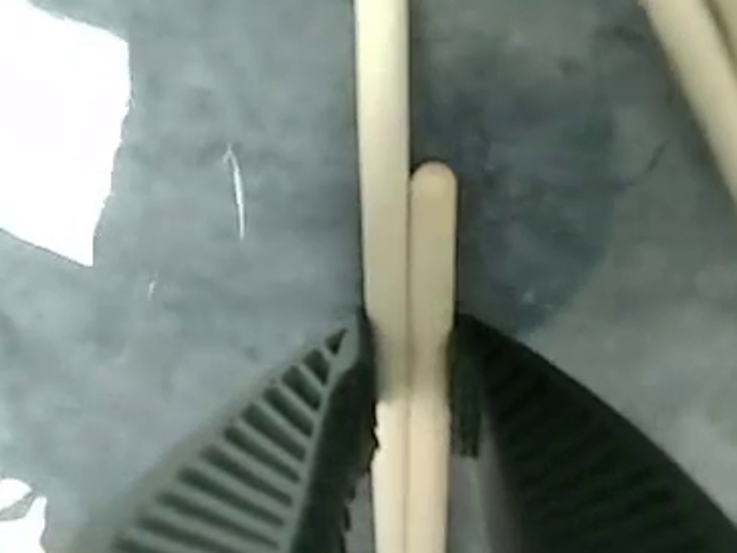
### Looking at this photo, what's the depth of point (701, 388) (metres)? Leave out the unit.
0.128

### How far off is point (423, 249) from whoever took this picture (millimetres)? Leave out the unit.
117

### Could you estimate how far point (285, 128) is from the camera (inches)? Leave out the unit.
4.4

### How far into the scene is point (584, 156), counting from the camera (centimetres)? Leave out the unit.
11.1

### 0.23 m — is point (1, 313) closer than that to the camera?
Yes

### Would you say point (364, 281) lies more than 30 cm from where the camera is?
No

